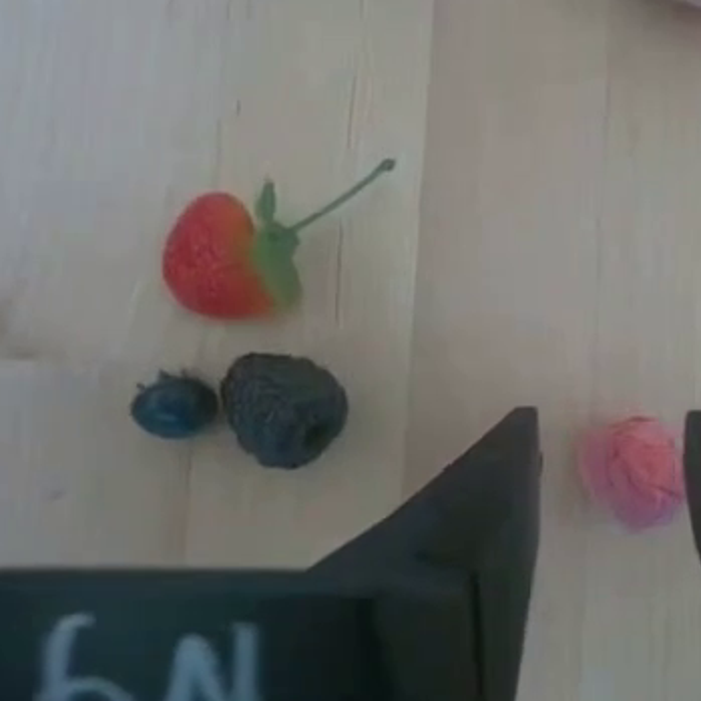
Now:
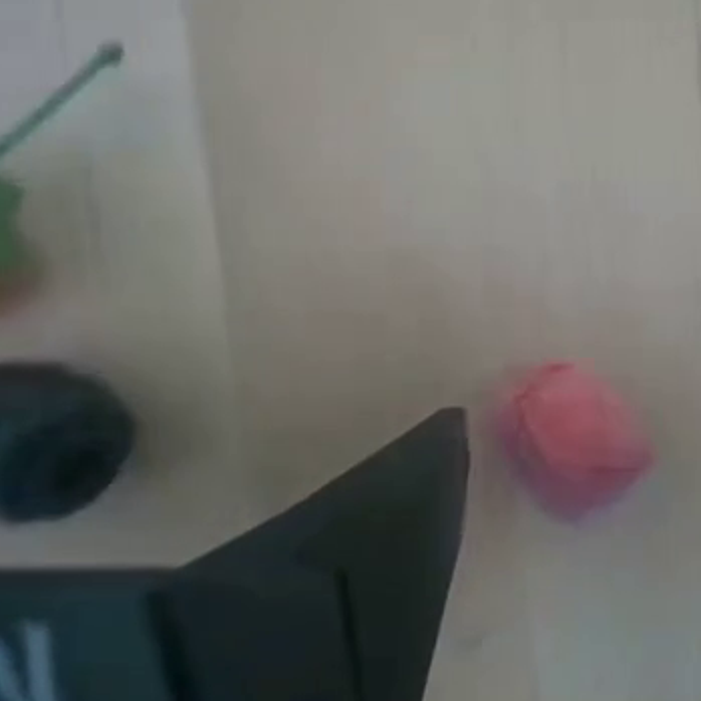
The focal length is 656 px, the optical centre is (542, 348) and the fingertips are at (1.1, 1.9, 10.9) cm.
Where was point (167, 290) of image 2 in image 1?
[381, 327]
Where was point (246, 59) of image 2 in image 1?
[467, 181]
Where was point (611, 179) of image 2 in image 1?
[687, 293]
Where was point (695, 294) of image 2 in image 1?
out of view
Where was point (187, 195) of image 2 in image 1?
[404, 268]
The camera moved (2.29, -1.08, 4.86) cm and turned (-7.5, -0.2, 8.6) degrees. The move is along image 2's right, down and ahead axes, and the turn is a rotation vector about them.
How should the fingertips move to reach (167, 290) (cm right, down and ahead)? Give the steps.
In image 1: (381, 327)
Lens distortion: small
With the camera's turn undone = (381, 327) rotated by (7.5, 0.2, -8.6) degrees = (374, 265)
Disparity in x = 374 - 167 = 207 px
Pixels from centre = 374 - 542 = -168 px
Depth = (focal length * move right - pixels from centre * move ahead) / disparity = (656 * 2.29 - (-168) * 4.86) / 207 = (1502.24 - (-816.48)) / 207 = 2318.72 / 207 = 11.2 cm
Right of the camera = (x - centre x) * depth / focal length = (167 - 542) * 11.2 / 656 = -6.4 cm
Down from the camera = (y - centre y) * depth / focal length = (290 - 348) * 11.2 / 656 = -1.0 cm
From the fingertips = (right, down, depth) - fingertips = (-6.4, -1.0, 11.2) - (1.1, 1.9, 10.9) = (-7.5, -2.9, 0.3) cm
If I closed now, would that point be between the fingertips? no
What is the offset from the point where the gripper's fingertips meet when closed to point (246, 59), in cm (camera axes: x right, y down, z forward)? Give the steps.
In image 1: (467, 181)
Lens distortion: small
With the camera's turn undone = (467, 181) rotated by (7.5, 0.2, -8.6) degrees = (434, 100)
Disparity in x = 434 - 246 = 188 px
Pixels from centre = 434 - 542 = -108 px
Depth = (focal length * move right - pixels from centre * move ahead) / disparity = (656 * 2.29 - (-108) * 4.86) / 188 = (1502.24 - (-524.88)) / 188 = 2027.12 / 188 = 10.8 cm
Right of the camera = (x - centre x) * depth / focal length = (246 - 542) * 10.8 / 656 = -4.9 cm
Down from the camera = (y - centre y) * depth / focal length = (59 - 348) * 10.8 / 656 = -4.8 cm
From the fingertips = (right, down, depth) - fingertips = (-4.9, -4.8, 10.8) - (1.1, 1.9, 10.9) = (-6.0, -6.7, -0.1) cm
If I closed now, would that point be between the fingertips? no
